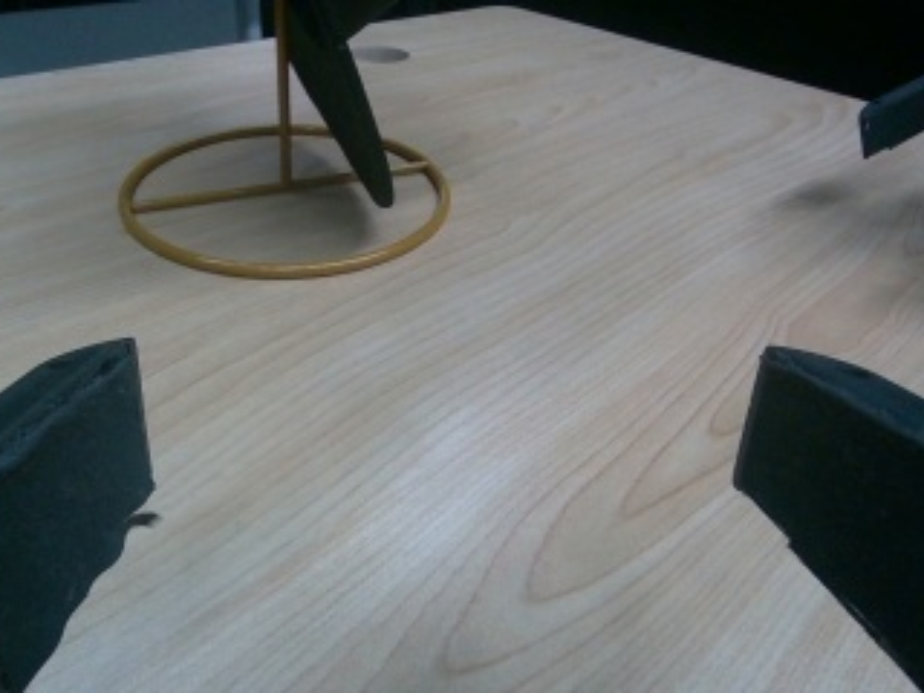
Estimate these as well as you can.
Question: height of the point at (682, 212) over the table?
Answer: 0.0 cm

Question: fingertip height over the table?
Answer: 6.5 cm

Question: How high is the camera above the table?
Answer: 14.3 cm

